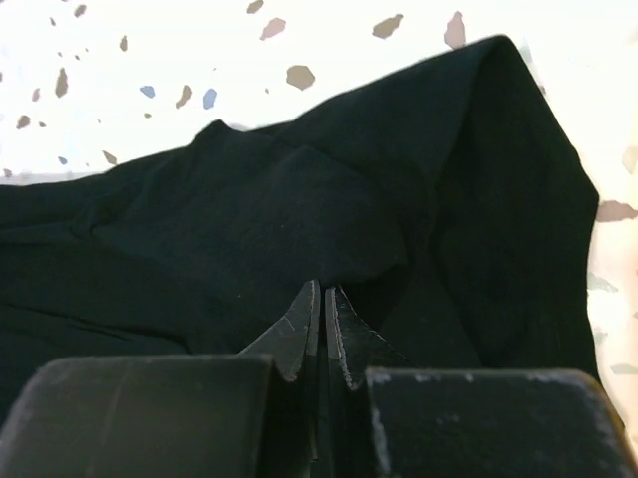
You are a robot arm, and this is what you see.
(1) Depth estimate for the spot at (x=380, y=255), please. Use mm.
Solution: Roughly 217 millimetres.
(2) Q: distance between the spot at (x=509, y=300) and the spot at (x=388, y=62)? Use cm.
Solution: Roughly 15.8 centimetres.
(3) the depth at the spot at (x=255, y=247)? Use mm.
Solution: Roughly 249 millimetres.
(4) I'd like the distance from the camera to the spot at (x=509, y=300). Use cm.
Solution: Roughly 22.1 centimetres.
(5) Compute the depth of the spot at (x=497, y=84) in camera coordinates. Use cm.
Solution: Roughly 21.4 centimetres.
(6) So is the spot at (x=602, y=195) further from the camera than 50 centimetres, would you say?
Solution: No.
